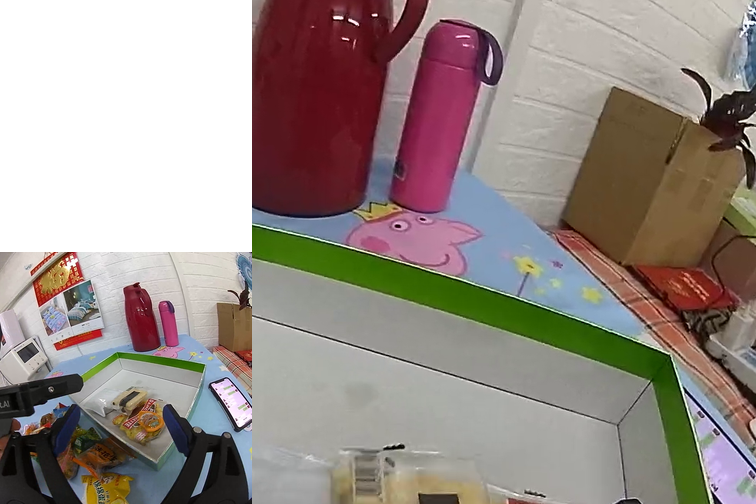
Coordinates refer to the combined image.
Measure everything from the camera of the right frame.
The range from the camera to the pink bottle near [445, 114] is 0.443 meters.
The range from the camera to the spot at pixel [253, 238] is 0.248 meters.
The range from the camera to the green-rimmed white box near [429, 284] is 0.260 meters.
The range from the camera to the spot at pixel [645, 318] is 0.621 meters.
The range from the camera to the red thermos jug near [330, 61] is 0.364 meters.
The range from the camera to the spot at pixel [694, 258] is 0.848 meters.
